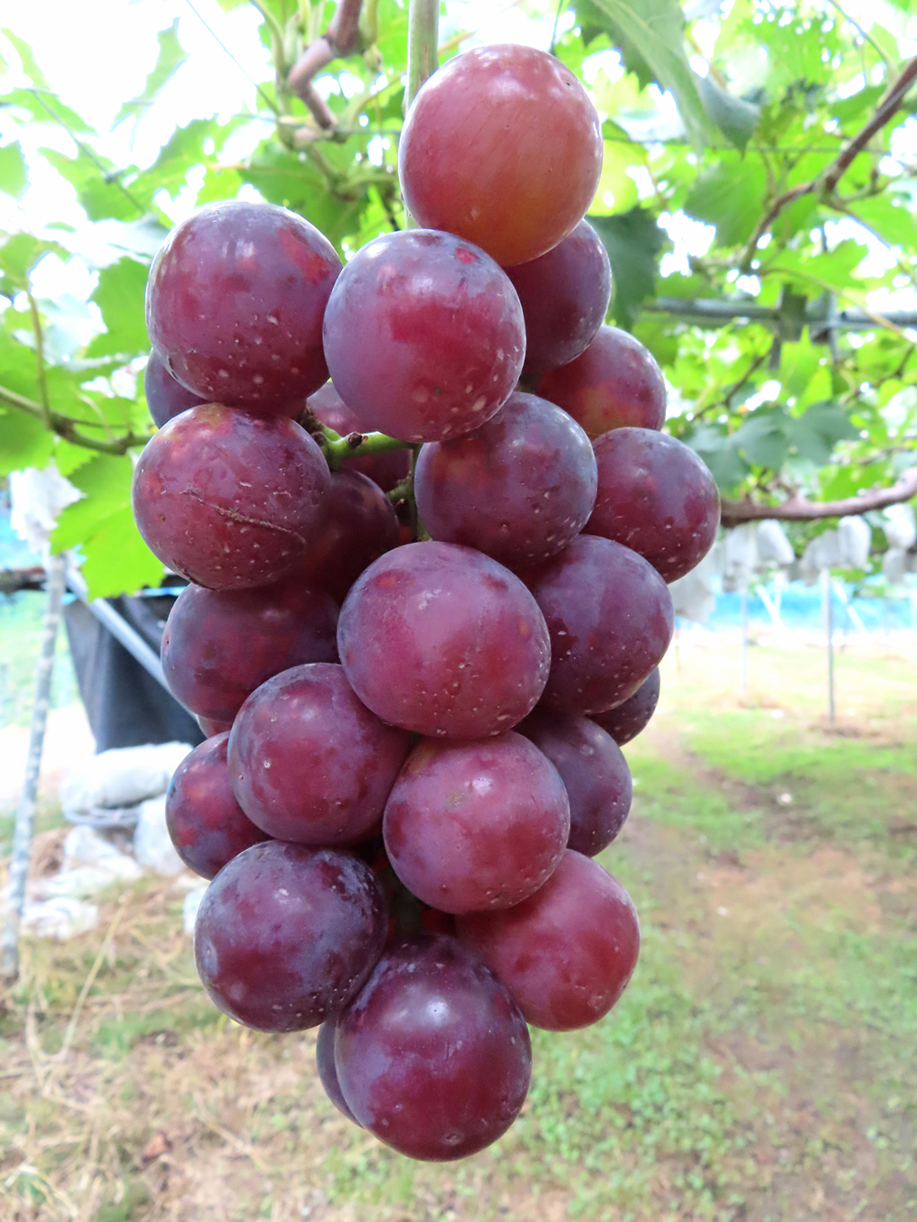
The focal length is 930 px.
### Please identify which of the green leaf at (106,531) and the red grape at (502,151) is nearest the camera.
red grape

### Depth-wise, the green stem at (39,356) or the grape bunch: which comes first?
grape bunch

### Say how far the green leaf at (106,531) is from the grape bunch at (416,601). [meters] Leave out the unit.
0.180

### So how far away from us is point (302,338) in this picture? [meters] Leave out the unit.
0.150

### For the log: distance between the green stem at (39,356) and the red grape at (502,151)? [meters] Leave out the unit.
0.171

### What's the depth of point (577,760) in this frame? [meters] Leave out the unit.
0.174

### Tell me the distance from the viewpoint to point (410,305). [meters] Leave out the unit.
0.138

